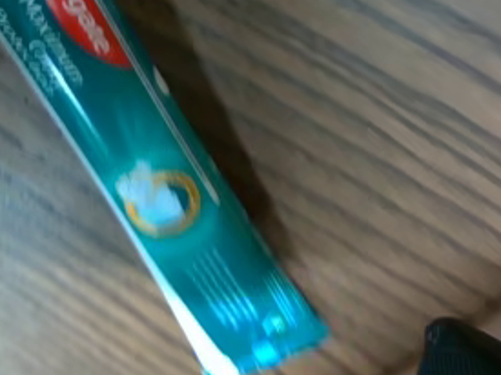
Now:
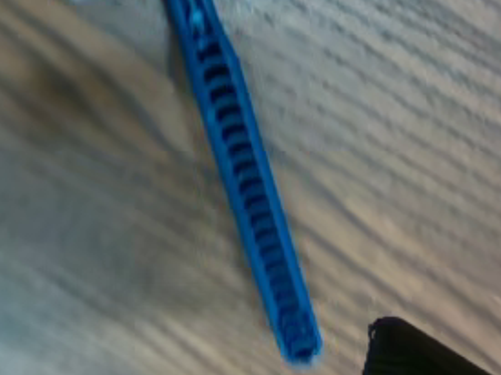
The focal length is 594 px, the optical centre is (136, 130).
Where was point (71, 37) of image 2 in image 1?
out of view
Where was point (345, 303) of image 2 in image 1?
out of view
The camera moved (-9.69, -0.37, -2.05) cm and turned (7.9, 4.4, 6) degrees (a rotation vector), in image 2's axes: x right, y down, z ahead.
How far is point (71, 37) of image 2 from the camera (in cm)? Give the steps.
Same point in image 1: out of view, so can't triangulate
Depth ≈ 12.5 cm
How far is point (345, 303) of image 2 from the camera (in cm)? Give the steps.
Same point in image 1: out of view, so can't triangulate
Depth ≈ 15.4 cm
